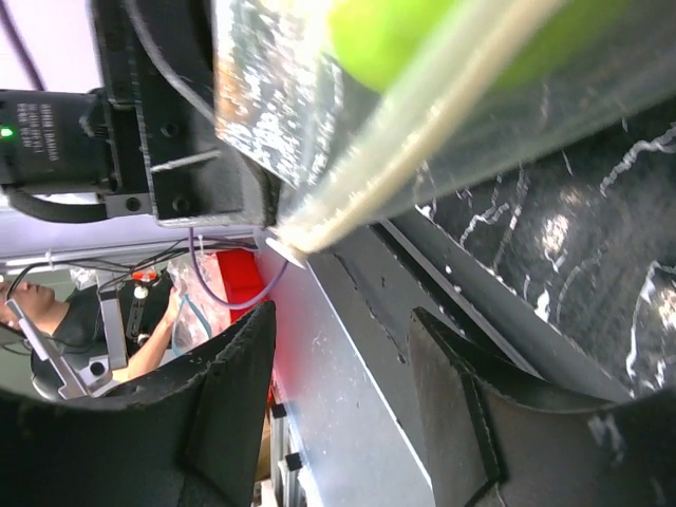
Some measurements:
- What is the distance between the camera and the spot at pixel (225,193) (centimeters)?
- 13.3 centimeters.
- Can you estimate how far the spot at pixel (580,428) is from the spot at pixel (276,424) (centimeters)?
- 80.5 centimeters.
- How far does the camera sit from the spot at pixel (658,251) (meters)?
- 0.135 meters.
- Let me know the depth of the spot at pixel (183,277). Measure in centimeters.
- 88.3 centimeters.
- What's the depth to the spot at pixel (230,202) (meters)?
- 0.131 meters.
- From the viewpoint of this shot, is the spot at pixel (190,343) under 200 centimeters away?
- Yes.
